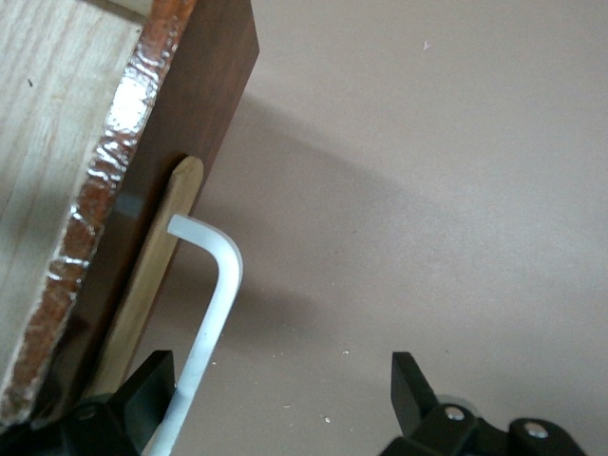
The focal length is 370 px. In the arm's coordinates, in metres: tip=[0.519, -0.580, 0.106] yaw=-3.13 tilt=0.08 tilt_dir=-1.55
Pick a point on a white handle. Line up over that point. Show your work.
White handle: pixel (215, 294)
Going straight down, the gripper lands at: (293, 314)
Offset right in the picture ≈ -0.020 m
Offset up in the picture ≈ 0.041 m
Picture right, in the arm's axes = (cos(yaw), sin(yaw)) = (cos(-3.13), sin(-3.13)) = (-1.000, -0.012)
Picture up, in the arm's axes = (-sin(yaw), cos(yaw)) = (0.012, -1.000)
Move = offset right × picture right + offset up × picture up = -0.020 × (-1.000, -0.012) + 0.041 × (0.012, -1.000) = (0.020, -0.041) m
Goal = tip + move = (0.519, -0.580) + (0.020, -0.041) = (0.539, -0.621) m
Length of the move = √(0.020² + (-0.041)²) = 0.046 m
Lined up before the move (within 0.02 m)? 0.046 ≥ 0.02, so no
